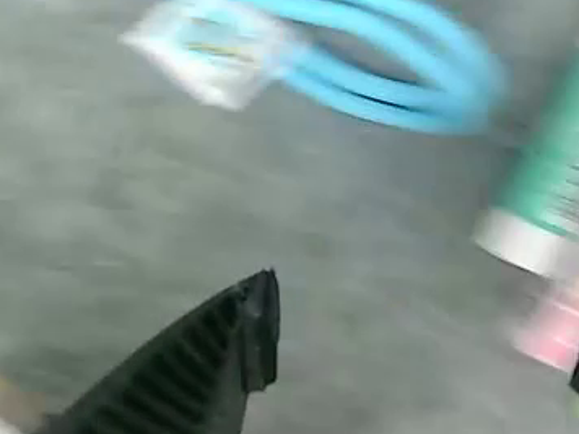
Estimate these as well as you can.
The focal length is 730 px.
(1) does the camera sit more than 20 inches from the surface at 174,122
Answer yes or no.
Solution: no
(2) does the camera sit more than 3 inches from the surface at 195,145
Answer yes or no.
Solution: yes
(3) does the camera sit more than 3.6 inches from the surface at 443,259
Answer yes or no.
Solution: yes
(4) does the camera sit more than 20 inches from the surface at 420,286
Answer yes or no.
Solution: no
